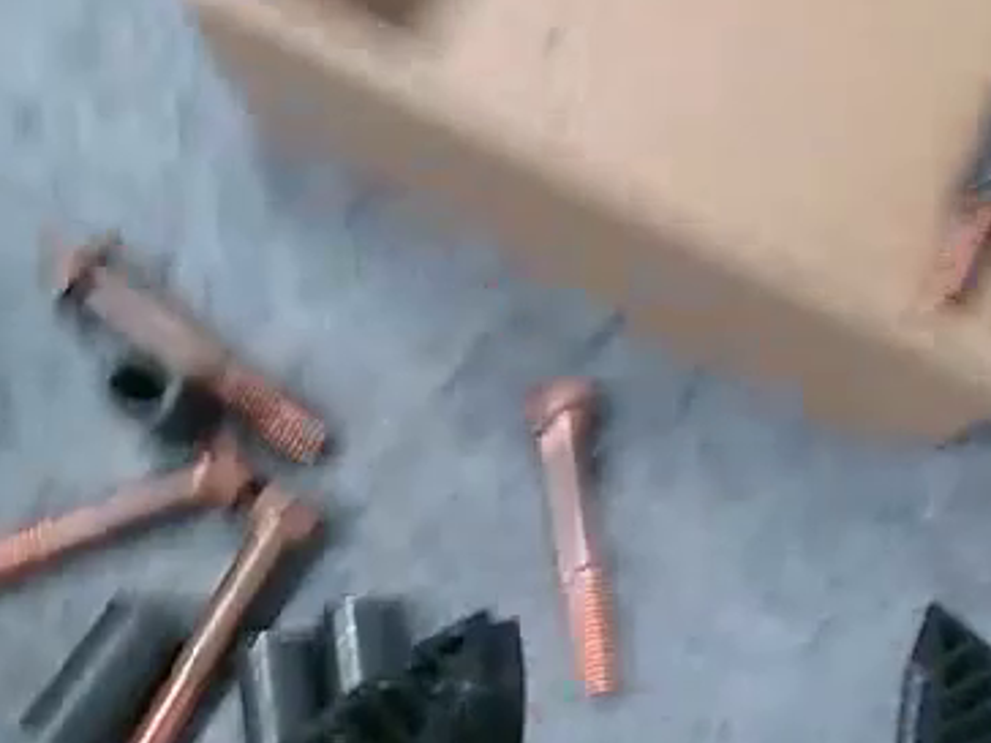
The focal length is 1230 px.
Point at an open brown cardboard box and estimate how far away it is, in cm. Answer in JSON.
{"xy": [660, 262], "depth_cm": 25.3}
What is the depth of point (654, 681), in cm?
28.1
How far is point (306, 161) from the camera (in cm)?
29.5
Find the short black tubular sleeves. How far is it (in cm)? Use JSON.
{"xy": [281, 692], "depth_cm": 26.1}
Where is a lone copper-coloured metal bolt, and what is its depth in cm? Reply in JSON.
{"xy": [570, 537], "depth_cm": 27.8}
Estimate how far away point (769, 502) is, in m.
0.290
